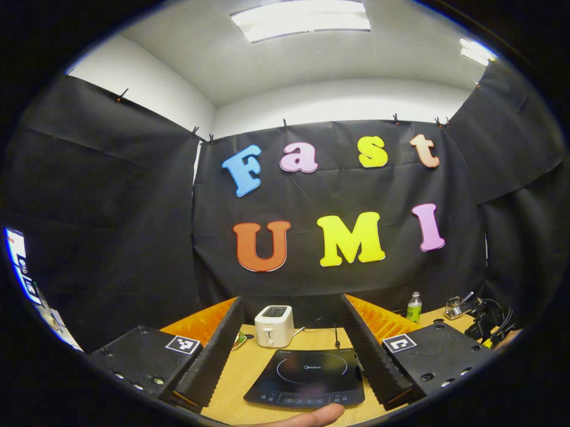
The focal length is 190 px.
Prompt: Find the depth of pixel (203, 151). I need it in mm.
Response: The camera sees pixel (203, 151) at a depth of 1209 mm.

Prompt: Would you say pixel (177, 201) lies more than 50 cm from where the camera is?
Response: Yes

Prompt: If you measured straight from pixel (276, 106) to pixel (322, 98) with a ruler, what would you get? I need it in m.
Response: As the crow flies, pixel (276, 106) to pixel (322, 98) is 0.559 m.

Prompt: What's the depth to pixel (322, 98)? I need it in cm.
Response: Seen from the camera, pixel (322, 98) lies at a depth of 181.5 cm.

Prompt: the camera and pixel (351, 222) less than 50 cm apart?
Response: No

